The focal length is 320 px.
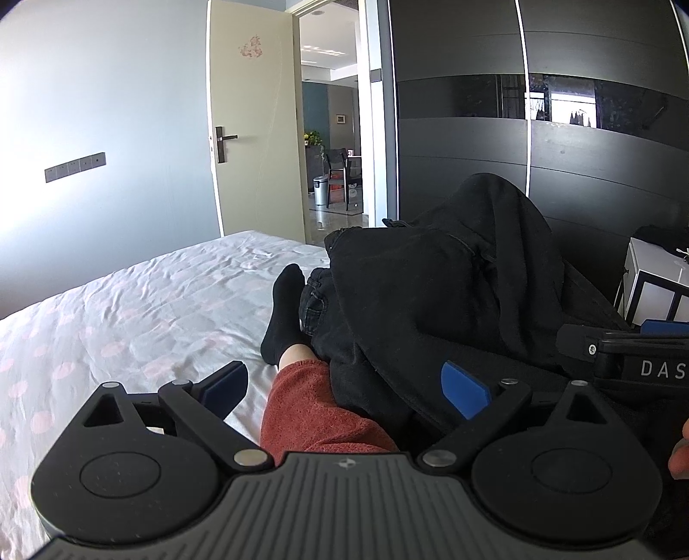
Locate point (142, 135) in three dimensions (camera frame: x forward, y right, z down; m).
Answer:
(1.587, -1.321, -0.977)

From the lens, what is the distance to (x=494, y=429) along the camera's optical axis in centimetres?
6.7

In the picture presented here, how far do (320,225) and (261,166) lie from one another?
1619 mm

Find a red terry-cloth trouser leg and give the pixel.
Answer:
(319, 409)

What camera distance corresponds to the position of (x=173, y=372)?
0.528 m

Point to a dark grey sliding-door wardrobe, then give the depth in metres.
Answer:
(581, 151), 1.132 metres

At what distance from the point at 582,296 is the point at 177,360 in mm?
710

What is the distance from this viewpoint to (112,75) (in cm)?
128.4

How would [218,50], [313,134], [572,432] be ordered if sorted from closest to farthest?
[572,432]
[218,50]
[313,134]

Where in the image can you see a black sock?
[282, 310]

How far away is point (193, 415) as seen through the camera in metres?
0.073

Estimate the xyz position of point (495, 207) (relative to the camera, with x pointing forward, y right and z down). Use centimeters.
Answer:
(41.3, 21.0, -11.4)

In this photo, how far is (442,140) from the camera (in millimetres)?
1693

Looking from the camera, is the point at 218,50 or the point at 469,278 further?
the point at 218,50

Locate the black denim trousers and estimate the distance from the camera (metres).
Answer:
(422, 293), 0.359 metres

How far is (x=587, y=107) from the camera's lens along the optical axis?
3.315 feet

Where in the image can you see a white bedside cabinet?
[655,276]

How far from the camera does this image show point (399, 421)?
0.959 ft

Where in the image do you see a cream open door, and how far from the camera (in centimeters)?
(254, 129), 208.7 centimeters

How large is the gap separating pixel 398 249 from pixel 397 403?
0.616ft

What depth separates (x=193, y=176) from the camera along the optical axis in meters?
1.910

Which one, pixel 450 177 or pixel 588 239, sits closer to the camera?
pixel 588 239

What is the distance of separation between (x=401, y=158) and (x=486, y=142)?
59.7cm
